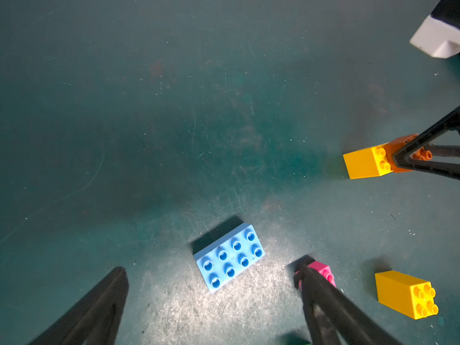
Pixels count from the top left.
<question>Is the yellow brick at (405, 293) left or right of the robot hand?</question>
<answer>Hmm, right.</answer>
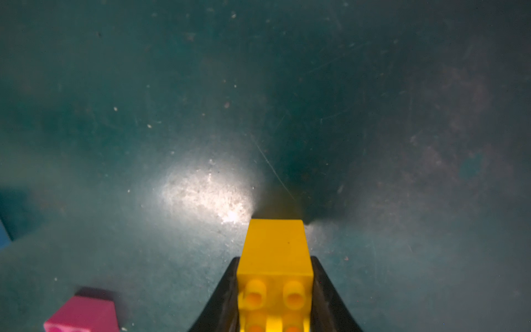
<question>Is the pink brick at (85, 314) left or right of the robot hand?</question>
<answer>Hmm, left.</answer>
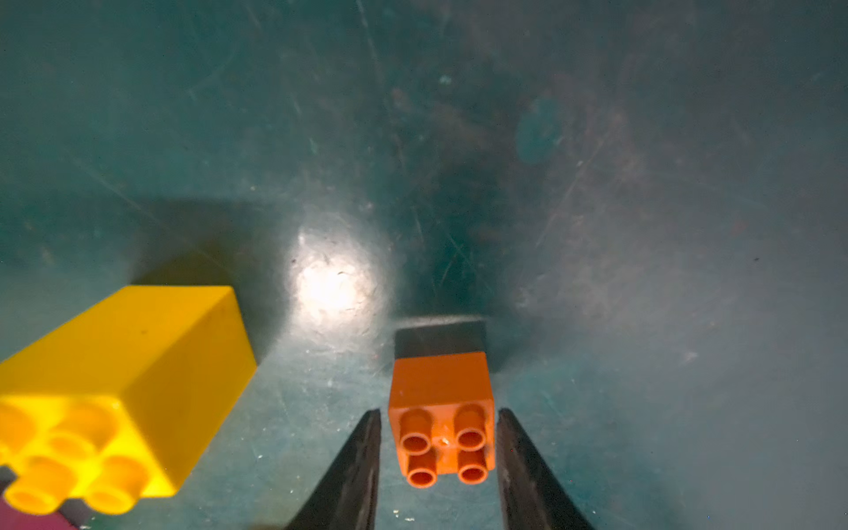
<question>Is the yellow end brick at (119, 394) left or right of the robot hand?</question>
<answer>Hmm, left.</answer>
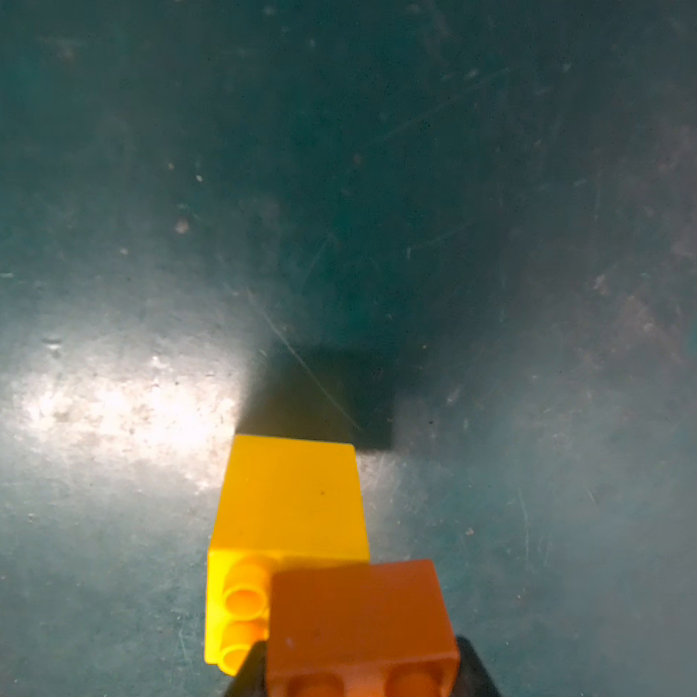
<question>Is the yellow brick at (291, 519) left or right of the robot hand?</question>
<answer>Hmm, left.</answer>
